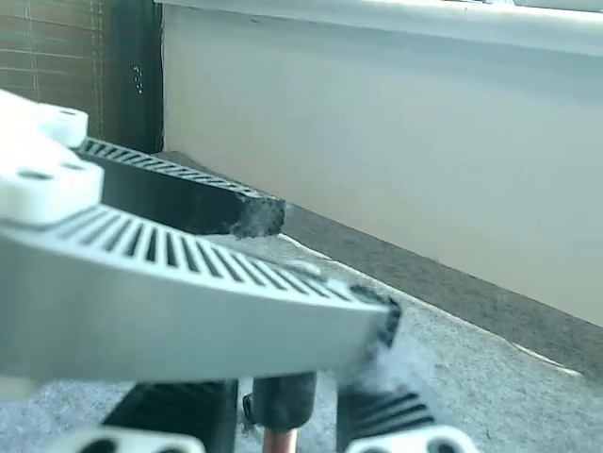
Operator: Pixel x=300, y=132 or pixel x=245, y=341, farther from camera?
Robot: pixel x=300, y=132
Operator: Does pixel x=443, y=291 lie farther from the camera than pixel x=63, y=122? Write 1 for yes and 0 for no.
Robot: 1
Operator: Taking pixel x=506, y=321 as the closer one, how much farther is pixel x=399, y=49 (cm)? A rough figure will do.
Robot: 7 centimeters
Operator: What distance separates pixel x=534, y=226 from the camera (cm)? A rough figure will do.
Robot: 43 centimeters
Operator: What is the distance between pixel x=300, y=132 and pixel x=63, y=122, measured point to point (cm)? A rough figure will do.
Robot: 48 centimeters
